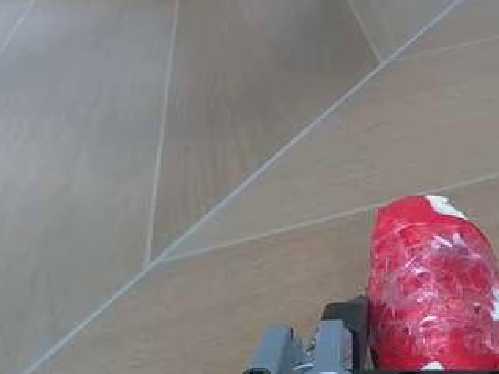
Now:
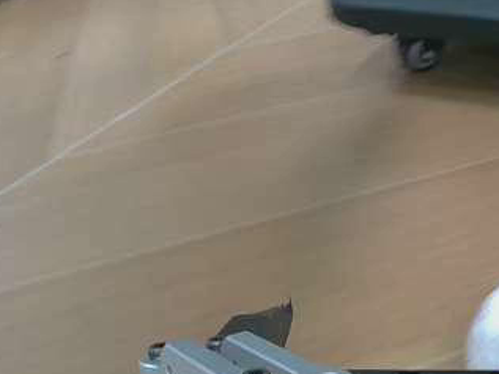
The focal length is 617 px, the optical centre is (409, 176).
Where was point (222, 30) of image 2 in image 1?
out of view
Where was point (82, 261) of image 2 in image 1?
out of view
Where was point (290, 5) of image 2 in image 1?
out of view
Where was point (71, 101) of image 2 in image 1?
[362, 9]
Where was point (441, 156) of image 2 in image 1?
out of view
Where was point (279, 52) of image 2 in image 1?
out of view
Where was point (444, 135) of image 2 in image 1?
out of view
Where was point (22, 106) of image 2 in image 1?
[308, 15]
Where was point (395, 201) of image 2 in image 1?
out of view
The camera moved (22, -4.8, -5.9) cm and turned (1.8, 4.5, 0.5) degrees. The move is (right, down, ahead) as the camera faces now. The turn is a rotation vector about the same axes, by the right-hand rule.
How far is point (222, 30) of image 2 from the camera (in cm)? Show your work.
In image 1: out of view, so can't triangulate
Depth by eye ≈ 63.7 cm
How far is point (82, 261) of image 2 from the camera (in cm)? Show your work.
In image 1: out of view, so can't triangulate
Depth by eye ≈ 36.4 cm
